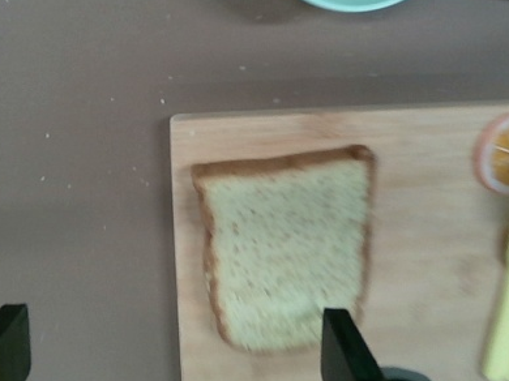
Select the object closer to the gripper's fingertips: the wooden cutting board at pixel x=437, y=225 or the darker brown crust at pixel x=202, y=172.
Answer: The darker brown crust.
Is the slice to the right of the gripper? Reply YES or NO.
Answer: YES.
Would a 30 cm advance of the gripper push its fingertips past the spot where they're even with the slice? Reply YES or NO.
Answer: YES.
